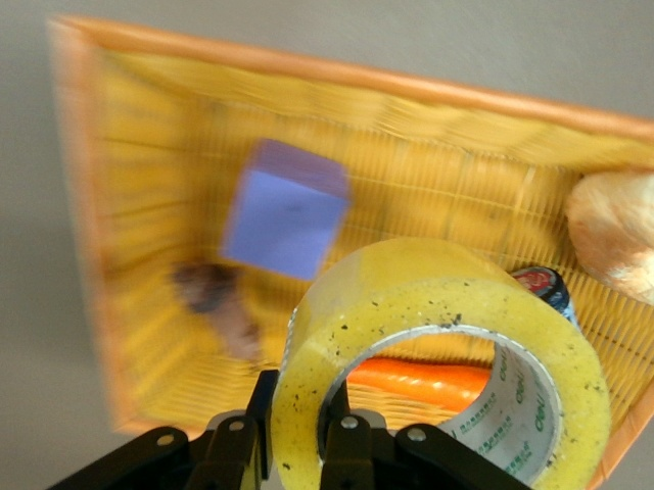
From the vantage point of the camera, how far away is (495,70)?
25.6cm

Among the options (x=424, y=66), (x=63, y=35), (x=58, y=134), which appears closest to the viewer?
(x=63, y=35)

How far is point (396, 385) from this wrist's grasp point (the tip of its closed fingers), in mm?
191

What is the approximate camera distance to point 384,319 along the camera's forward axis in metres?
0.118

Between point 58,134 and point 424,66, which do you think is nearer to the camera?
point 424,66

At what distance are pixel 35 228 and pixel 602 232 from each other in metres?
0.408

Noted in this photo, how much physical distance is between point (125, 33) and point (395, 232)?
8.11 inches

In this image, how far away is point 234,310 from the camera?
0.897 ft

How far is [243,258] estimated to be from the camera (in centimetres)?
24.3

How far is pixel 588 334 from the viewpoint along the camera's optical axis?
307mm

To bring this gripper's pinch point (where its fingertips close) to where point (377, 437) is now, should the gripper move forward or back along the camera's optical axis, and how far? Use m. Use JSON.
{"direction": "back", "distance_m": 0.048}

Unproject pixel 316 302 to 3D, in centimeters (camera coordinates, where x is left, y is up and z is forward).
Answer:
(0.5, -2.0, 14.1)

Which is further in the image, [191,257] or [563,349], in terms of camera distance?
[191,257]

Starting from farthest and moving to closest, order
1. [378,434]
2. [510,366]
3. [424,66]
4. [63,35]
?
[424,66], [63,35], [510,366], [378,434]

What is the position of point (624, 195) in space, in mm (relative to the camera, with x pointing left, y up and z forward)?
(-167, 29, 221)

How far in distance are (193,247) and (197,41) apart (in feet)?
0.516

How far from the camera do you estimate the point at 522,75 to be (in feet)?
0.839

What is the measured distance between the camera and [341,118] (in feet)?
0.826

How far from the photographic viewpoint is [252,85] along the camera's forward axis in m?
0.219

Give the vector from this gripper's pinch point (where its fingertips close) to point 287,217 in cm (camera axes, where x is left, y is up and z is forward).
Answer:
(1.3, 7.6, 6.6)

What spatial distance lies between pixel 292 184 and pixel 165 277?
0.140 metres

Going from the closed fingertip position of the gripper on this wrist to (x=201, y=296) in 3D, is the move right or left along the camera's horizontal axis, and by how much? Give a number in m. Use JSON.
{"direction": "left", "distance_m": 0.068}

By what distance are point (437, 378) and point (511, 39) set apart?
0.255m

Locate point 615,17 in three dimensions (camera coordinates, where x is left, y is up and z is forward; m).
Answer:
(-0.176, 0.141, 0.242)

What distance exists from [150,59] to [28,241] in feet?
0.691

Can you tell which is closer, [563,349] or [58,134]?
[563,349]

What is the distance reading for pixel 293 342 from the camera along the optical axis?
134mm
